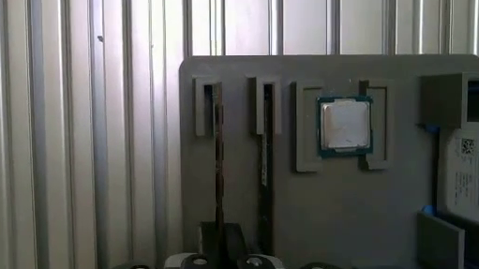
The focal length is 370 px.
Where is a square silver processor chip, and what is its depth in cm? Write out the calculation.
Location: (345, 117)
Endpoints: (345, 98), (345, 150)
Size in pixels = 150 - 98 = 52 px
True size ≈ 3.3 cm
Distance = focal length * true size / size in pixels = 370 * 3.3 / 52 = 23.5 cm
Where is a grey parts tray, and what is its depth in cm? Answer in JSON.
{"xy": [345, 211], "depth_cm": 24.8}
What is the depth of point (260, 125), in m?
0.222
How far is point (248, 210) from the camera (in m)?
0.245
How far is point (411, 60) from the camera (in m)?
0.245
